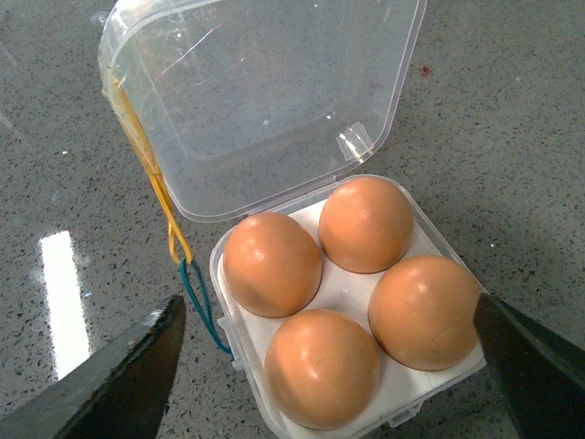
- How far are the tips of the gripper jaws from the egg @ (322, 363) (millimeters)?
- 29 mm.
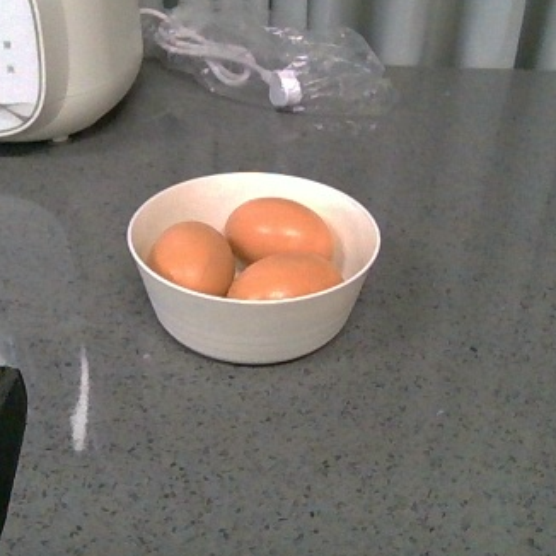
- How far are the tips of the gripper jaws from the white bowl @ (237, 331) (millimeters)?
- 188 mm.
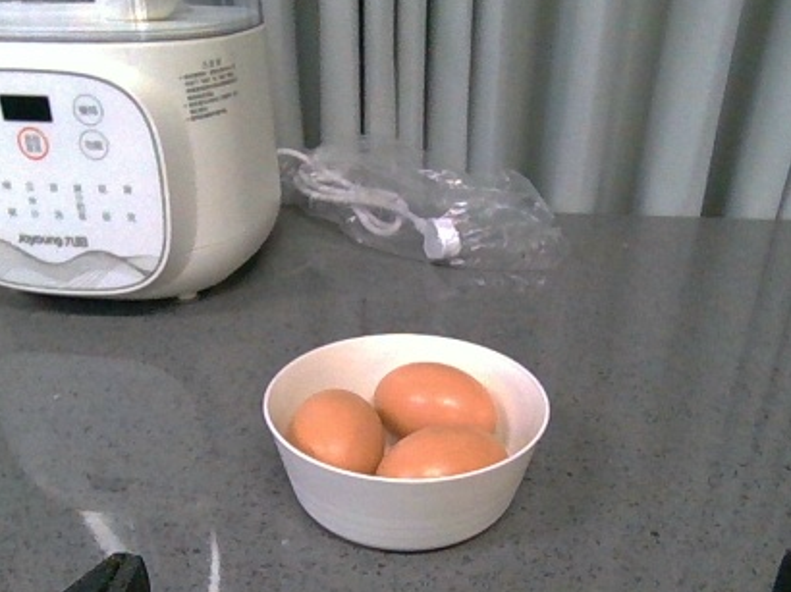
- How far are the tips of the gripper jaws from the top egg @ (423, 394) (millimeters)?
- 244 mm.
